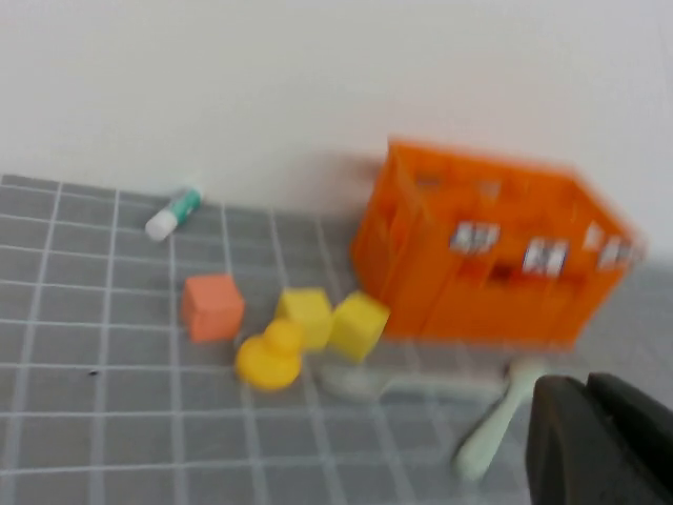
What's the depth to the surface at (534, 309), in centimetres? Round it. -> Depth: 55 centimetres.
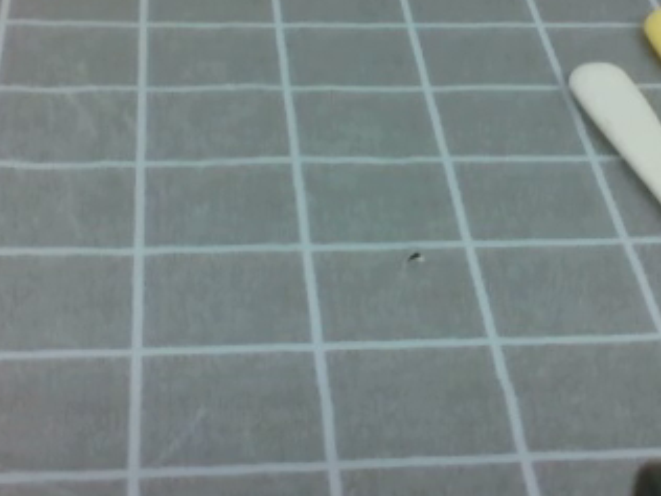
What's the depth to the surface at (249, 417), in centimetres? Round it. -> Depth: 32 centimetres.
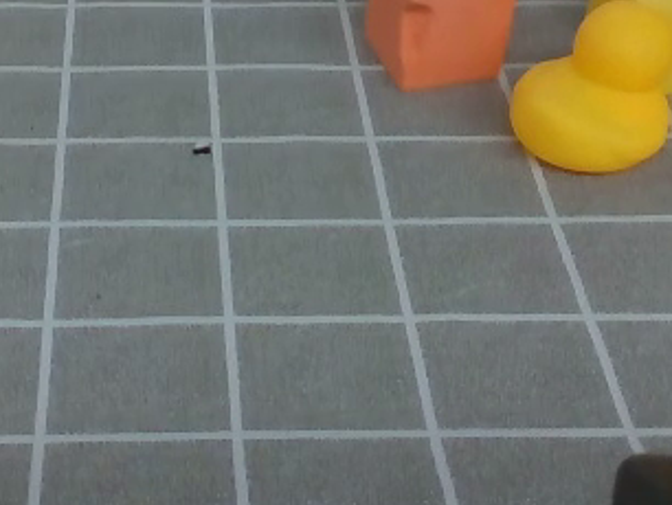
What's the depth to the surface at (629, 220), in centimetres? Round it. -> Depth: 41 centimetres.
